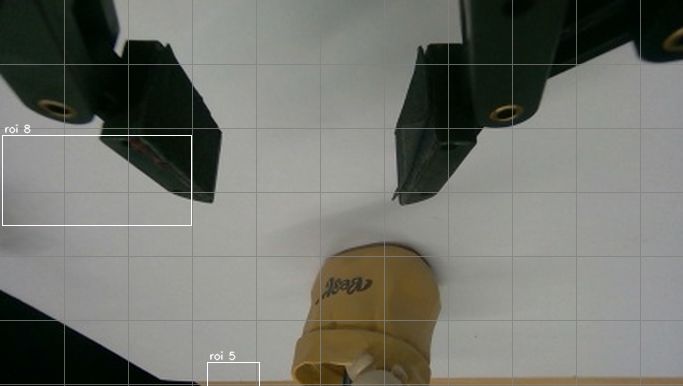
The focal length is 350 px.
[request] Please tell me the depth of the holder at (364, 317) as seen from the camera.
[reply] About 19.0 cm from the camera.
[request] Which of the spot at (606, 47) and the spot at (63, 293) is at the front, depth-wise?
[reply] The spot at (606, 47), by the look of it.
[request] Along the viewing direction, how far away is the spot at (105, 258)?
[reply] The spot at (105, 258) sits about 33.6 cm away.
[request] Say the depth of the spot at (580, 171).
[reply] Around 15.9 cm.
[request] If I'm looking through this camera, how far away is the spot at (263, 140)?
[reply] 19.1 cm, roughly.
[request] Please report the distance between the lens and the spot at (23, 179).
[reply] Looks like 27.3 cm.
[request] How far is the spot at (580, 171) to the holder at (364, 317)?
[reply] Looks like 12.8 cm.
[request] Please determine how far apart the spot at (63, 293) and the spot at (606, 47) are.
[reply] 54.6 cm or so.
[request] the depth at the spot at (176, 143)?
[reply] 8.1 cm.
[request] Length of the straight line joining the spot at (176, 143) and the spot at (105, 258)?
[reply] ~32.6 cm
